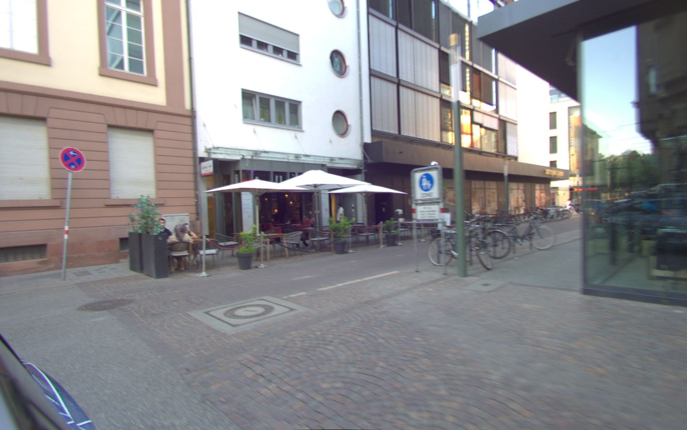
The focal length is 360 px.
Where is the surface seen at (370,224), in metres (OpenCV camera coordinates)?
(1.46, 0.46, 15.96)

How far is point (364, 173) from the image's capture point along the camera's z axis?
18.4 meters

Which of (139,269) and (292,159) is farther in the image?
(292,159)

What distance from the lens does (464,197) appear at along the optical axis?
6.72 meters

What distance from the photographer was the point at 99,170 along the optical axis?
414 inches

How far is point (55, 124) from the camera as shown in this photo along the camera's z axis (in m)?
9.80

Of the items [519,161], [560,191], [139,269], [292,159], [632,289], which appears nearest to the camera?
[632,289]

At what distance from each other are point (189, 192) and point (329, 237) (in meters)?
5.34

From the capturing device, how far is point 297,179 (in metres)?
12.8

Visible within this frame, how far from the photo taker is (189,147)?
1232cm

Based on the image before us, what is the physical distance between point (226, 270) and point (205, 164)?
4366 millimetres

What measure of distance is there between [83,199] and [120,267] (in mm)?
2130

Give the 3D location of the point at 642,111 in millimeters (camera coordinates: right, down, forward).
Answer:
(3975, -1295, 4658)

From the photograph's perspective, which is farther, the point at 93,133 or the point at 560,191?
the point at 560,191

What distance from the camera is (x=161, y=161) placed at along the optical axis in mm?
11704

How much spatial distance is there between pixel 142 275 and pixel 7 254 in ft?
12.9

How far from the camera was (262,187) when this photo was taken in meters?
10.7

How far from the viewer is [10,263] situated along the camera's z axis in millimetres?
9239

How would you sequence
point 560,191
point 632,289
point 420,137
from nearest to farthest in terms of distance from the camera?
point 632,289 < point 420,137 < point 560,191

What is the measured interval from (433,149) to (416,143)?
2027mm

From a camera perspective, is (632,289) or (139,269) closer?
(632,289)

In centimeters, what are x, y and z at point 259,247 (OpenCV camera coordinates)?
(-225, 93, 1023)

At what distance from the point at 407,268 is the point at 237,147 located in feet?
27.7
